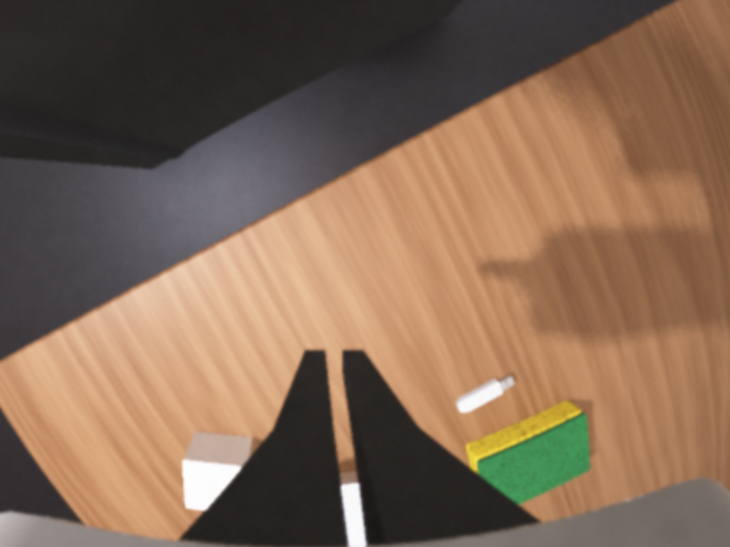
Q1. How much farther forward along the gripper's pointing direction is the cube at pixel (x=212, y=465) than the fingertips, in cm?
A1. about 12.4cm

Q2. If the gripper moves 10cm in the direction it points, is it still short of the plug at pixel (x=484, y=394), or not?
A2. yes

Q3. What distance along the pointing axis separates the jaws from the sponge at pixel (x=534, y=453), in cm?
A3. about 13.8cm

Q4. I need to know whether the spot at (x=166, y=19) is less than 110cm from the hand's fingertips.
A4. yes

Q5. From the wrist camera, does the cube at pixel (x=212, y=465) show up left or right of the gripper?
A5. left

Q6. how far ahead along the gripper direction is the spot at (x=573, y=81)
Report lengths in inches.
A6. about 7.7in

